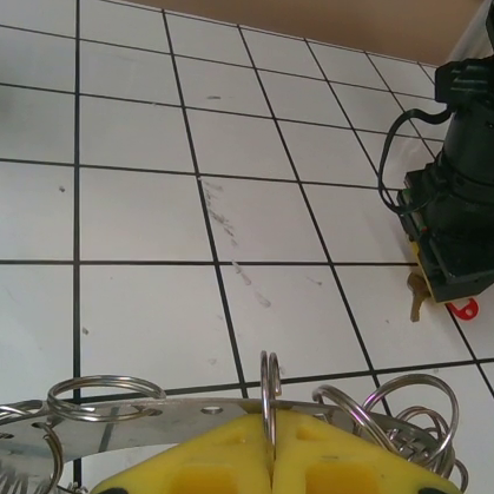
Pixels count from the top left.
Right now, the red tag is thirty-six centimetres from the gripper tips.
